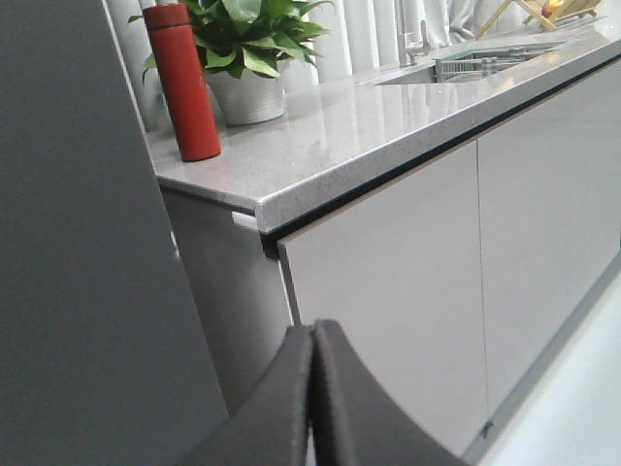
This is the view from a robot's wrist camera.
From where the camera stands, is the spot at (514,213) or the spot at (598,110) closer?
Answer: the spot at (514,213)
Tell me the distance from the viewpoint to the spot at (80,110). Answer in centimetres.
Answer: 42.2 cm
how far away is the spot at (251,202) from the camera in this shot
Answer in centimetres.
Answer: 60.7 cm
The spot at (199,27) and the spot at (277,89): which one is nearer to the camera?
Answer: the spot at (199,27)
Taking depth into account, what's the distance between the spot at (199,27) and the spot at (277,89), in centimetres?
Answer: 21.0 cm
